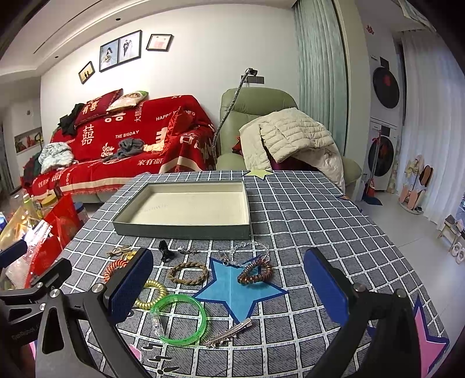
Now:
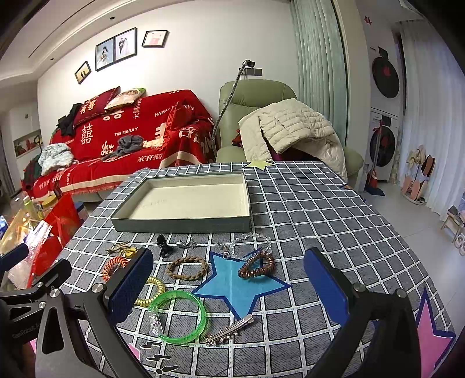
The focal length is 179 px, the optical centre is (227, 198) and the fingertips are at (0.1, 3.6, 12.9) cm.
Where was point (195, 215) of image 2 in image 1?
[196, 222]
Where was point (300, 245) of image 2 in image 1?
[297, 254]
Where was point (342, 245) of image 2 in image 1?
[337, 254]
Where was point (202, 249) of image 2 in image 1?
[202, 255]
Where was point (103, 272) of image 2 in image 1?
[105, 275]
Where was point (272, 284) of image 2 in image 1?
[270, 290]
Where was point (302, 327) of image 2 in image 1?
[298, 331]
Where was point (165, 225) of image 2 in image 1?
[166, 230]
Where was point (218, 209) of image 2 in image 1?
[219, 216]
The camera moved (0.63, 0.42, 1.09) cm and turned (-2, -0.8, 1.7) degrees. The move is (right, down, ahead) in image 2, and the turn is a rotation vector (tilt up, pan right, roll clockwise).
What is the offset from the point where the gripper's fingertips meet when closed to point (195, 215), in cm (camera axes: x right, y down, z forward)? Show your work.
Same point in image 1: (196, 222)
Lens distortion: small
Without the rotation = (196, 222) rotated by (2, 0.8, -1.7) degrees = (199, 216)
Parallax in x = 199 - 195 = 4 px, too small to triangulate
Estimated depth ≈ 37.3 cm
Right of the camera = (x - centre x) · depth / focal length = (195 - 227) · 37.3 / 179 = -6.7 cm
Down from the camera = (y - centre y) · depth / focal length = (215 - 198) · 37.3 / 179 = 3.5 cm
From the fingertips = (right, down, depth) - fingertips = (-6.7, 3.5, 37.3) - (0.1, 3.6, 12.9) = (-6.8, -0.1, 24.4) cm
Would the fingertips close on that exact spot? no
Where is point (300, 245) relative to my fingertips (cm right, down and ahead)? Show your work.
Same point in image 1: (297, 254)
Lens distortion: small
Without the rotation = (297, 254) rotated by (2, 0.8, -1.7) degrees = (301, 245)
Parallax in x = 301 - 300 = 1 px, too small to triangulate
Estimated depth ≈ 27.8 cm
Right of the camera ≈ 12.3 cm
Down from the camera ≈ 7.9 cm
From the fingertips = (right, down, depth) - fingertips = (12.3, 7.9, 27.8) - (0.1, 3.6, 12.9) = (12.2, 4.3, 14.9) cm
Would the fingertips close on that exact spot? no
